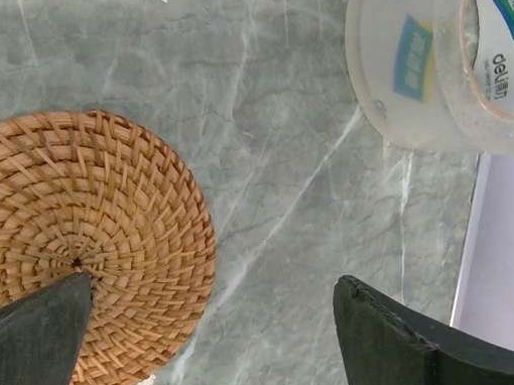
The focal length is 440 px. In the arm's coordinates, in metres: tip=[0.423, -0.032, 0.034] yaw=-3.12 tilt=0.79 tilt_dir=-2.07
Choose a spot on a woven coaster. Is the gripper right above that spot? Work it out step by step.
Woven coaster: at (62, 195)
Spot straight below the gripper: (185, 265)
Error right in the picture ~ -0.043 m
Error up in the picture ~ 0.030 m
Picture right, in the arm's axes = (cos(yaw), sin(yaw)) = (cos(-3.12), sin(-3.12)) = (-1.000, -0.022)
Picture up, in the arm's axes = (-sin(yaw), cos(yaw)) = (0.022, -1.000)
Move = error right * picture right + error up * picture up = -0.043 * (-1.000, -0.022) + 0.030 * (0.022, -1.000) = (0.044, -0.029) m
Target = tip + move = (0.423, -0.032) + (0.044, -0.029) = (0.467, -0.061) m
Distance to move = sqrt(0.044**2 + (-0.029)**2) = 0.053 m
Lined up (within 0.02 m)? 0.053 >= 0.02, so no
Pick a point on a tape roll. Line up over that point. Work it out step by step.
Tape roll: at (466, 55)
Spot straight below the gripper: (185, 265)
Error right in the picture ~ 0.101 m
Error up in the picture ~ 0.079 m
Picture right, in the arm's axes = (cos(yaw), sin(yaw)) = (cos(-3.12), sin(-3.12)) = (-1.000, -0.022)
Picture up, in the arm's axes = (-sin(yaw), cos(yaw)) = (0.022, -1.000)
Move = error right * picture right + error up * picture up = 0.101 * (-1.000, -0.022) + 0.079 * (0.022, -1.000) = (-0.099, -0.081) m
Target = tip + move = (0.423, -0.032) + (-0.099, -0.081) = (0.324, -0.113) m
Distance to move = sqrt((-0.099)**2 + (-0.081)**2) = 0.128 m
Already lined up (within 0.02 m)? 0.128 >= 0.02, so no
